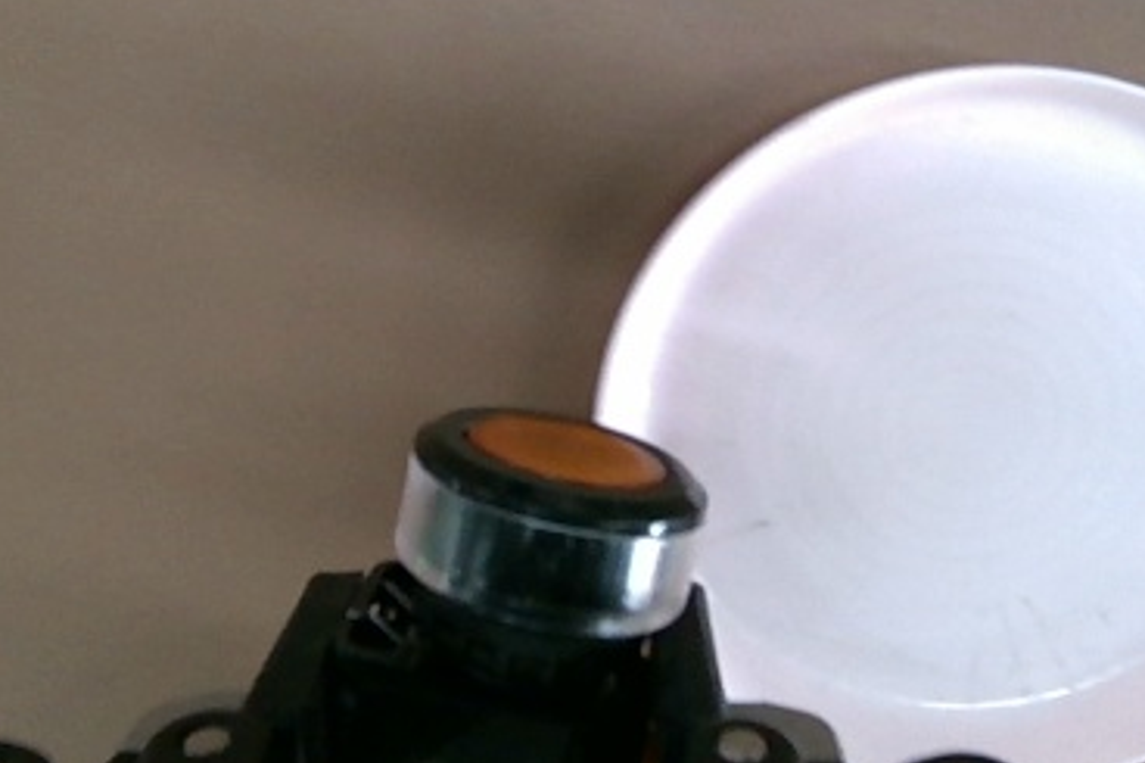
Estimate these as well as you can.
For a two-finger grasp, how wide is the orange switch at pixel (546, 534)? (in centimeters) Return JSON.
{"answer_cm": 3.3}
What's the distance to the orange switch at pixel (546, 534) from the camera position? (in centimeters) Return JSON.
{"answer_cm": 12.8}
